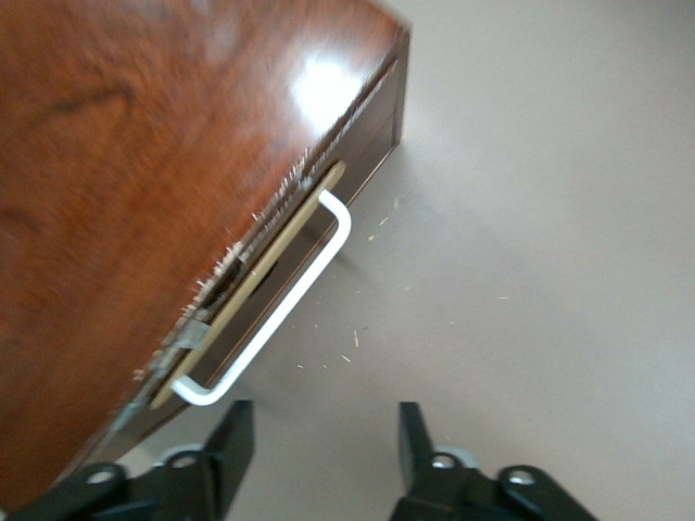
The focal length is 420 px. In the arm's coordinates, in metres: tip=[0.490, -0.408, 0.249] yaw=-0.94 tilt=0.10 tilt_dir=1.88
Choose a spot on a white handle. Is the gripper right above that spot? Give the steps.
White handle: at (193, 393)
Spot straight below the gripper: (366, 312)
Gap right in the picture ≈ -0.097 m
Gap up in the picture ≈ -0.021 m
Picture right, in the arm's axes = (cos(yaw), sin(yaw)) = (cos(-0.94), sin(-0.94)) = (0.590, -0.808)
Picture up, in the arm's axes = (-sin(yaw), cos(yaw)) = (0.808, 0.590)
Move = gap right · picture right + gap up · picture up = -0.097 · (0.590, -0.808) + (-0.021) · (0.808, 0.590) = (-0.074, 0.066) m
Goal = tip + move = (0.490, -0.408) + (-0.074, 0.066) = (0.416, -0.342) m
Distance to move = √((-0.074)² + 0.066²) = 0.099 m
Lined up (within 0.02 m)? 0.099 ≥ 0.02, so no
